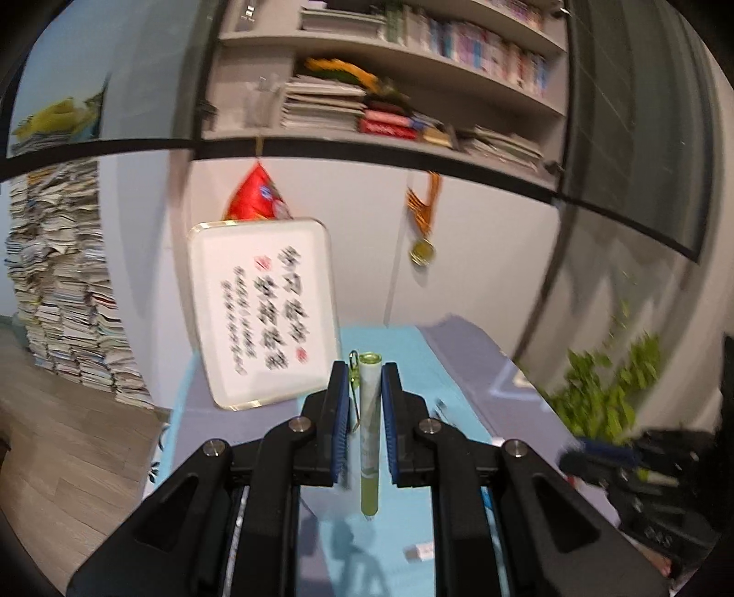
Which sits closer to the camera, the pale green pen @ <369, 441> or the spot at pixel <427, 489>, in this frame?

pale green pen @ <369, 441>

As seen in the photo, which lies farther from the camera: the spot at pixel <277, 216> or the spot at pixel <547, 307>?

spot at pixel <547, 307>

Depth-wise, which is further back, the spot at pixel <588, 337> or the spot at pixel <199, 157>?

spot at pixel <588, 337>

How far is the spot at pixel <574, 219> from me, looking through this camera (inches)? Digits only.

29.2

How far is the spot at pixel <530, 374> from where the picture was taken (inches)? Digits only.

38.2

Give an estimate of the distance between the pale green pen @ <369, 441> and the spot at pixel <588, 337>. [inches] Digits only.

35.9

